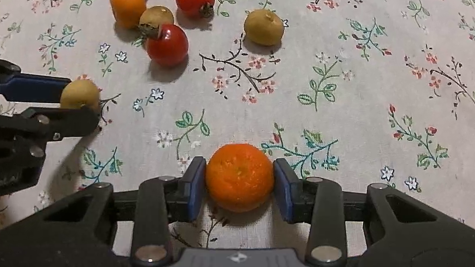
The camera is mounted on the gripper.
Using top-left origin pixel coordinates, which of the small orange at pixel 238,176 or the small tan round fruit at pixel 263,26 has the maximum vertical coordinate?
the small orange
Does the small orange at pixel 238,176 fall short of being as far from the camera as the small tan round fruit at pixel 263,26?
yes
